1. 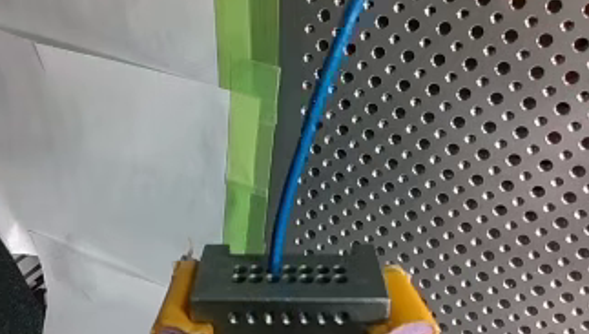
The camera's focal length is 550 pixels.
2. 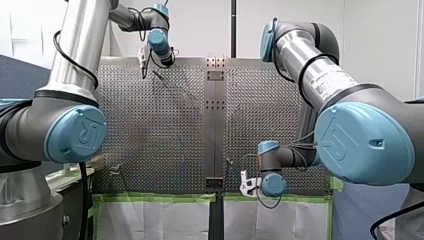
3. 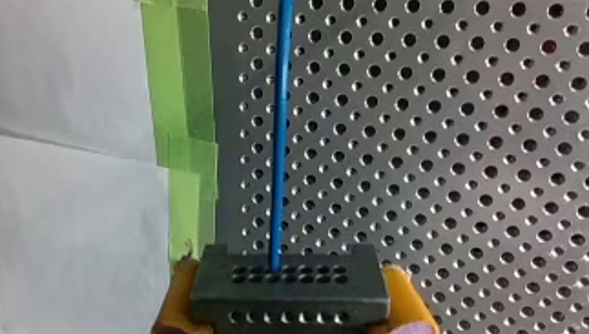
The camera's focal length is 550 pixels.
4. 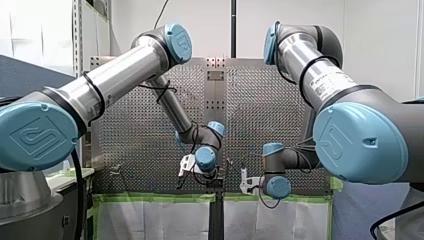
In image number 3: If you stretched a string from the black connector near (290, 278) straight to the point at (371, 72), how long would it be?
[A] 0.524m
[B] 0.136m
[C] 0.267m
C
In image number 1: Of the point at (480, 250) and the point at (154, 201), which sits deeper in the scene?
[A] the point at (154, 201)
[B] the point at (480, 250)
A
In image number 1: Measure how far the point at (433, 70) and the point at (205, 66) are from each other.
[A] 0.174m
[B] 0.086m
A
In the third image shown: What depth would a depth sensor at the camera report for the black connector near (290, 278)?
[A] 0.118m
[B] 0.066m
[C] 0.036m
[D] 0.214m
A
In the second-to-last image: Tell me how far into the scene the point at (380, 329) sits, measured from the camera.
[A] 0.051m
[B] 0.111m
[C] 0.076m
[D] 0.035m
B
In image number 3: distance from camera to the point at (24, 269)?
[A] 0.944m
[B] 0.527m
B
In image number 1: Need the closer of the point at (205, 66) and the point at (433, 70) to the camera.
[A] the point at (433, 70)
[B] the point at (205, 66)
A
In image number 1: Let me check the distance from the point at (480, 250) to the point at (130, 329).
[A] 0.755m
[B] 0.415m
B
